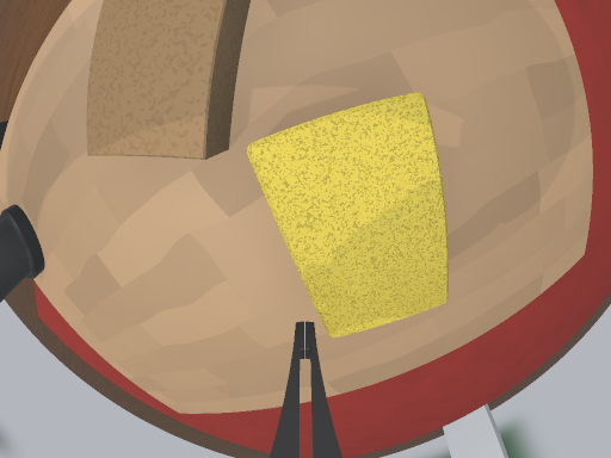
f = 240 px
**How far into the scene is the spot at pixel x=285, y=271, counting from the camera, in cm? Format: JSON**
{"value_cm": 15.0}

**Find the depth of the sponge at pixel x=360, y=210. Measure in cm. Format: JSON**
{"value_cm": 9.5}

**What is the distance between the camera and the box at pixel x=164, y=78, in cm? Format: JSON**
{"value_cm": 7.3}

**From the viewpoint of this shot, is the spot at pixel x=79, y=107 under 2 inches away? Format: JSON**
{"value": false}

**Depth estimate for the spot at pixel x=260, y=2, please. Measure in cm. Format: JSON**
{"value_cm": 8.3}

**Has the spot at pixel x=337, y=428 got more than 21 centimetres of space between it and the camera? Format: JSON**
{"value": true}

